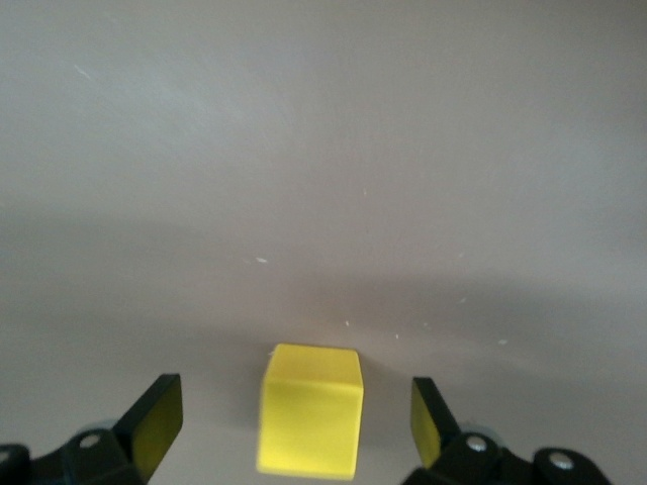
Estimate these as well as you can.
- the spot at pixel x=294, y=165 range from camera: 9.0 inches
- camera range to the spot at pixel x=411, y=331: 9.4 inches
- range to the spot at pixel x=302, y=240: 9.2 inches
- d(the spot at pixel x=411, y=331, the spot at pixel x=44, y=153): 9.7 inches
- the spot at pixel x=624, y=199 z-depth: 8.8 inches
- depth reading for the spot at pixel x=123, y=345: 9.7 inches
